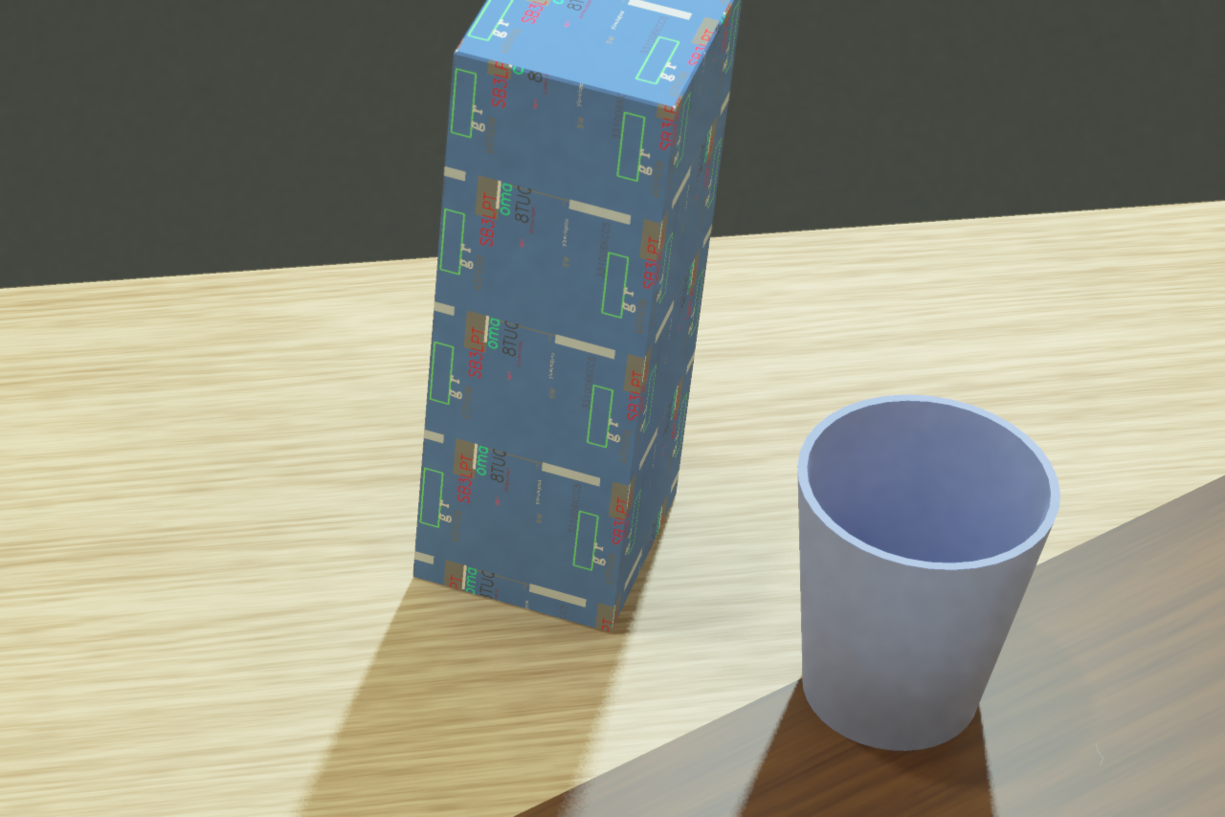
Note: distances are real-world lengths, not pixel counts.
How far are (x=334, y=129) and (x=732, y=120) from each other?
29.8 centimetres

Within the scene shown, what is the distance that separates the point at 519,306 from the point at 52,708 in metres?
0.197

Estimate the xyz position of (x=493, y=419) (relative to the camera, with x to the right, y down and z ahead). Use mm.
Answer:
(-38, 4, 1296)

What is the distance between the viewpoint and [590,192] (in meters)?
1.229

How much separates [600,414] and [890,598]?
0.110 meters

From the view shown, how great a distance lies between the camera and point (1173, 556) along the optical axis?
1391mm

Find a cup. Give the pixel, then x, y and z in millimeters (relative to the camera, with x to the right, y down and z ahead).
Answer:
(901,615), at (89, 64, 1257)

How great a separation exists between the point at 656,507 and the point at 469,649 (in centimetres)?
8.3

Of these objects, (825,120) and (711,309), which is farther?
(825,120)

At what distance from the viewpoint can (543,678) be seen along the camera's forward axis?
131.9 cm

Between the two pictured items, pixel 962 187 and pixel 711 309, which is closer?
pixel 711 309

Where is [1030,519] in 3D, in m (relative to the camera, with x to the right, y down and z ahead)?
(0.133, 0.035, 1.289)

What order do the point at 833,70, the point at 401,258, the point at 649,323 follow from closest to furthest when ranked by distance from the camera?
the point at 649,323, the point at 401,258, the point at 833,70

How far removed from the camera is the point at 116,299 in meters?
1.447

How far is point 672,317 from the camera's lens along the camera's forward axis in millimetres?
1291

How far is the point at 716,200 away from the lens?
294.0cm

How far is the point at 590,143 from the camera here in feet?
3.994

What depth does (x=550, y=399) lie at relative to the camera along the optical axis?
1.284 meters
